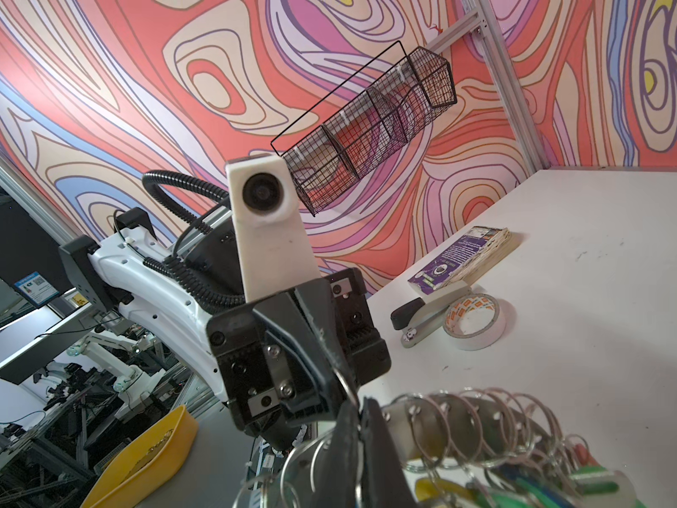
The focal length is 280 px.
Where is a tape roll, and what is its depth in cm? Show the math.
Position in the image: (474, 323)
Edges: (460, 298), (488, 345)
Size in pixels = √((488 - 460)² + (345 - 298)²) = 55 px
Actual size ≈ 9.0 cm
Distance from the camera = focal length × actual size / size in pixels = 280 × 9.0 / 55 = 45.8 cm
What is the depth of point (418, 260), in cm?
78.2
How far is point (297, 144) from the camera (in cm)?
63.1
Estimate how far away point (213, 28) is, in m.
0.591
